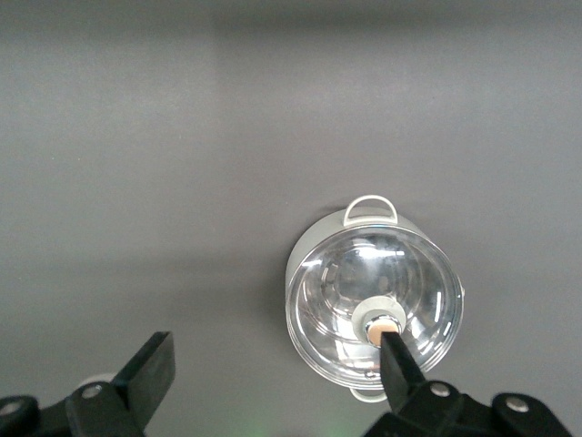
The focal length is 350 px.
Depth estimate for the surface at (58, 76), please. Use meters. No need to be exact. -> 0.54 meters.
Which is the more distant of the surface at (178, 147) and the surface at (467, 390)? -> The surface at (467, 390).
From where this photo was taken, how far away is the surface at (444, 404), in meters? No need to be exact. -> 0.10 meters.
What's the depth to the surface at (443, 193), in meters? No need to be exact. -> 0.57 meters.
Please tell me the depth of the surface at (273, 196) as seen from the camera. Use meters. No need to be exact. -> 0.58 meters.
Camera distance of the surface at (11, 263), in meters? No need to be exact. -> 0.60 meters.
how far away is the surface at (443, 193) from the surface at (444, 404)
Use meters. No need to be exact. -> 0.53 meters.
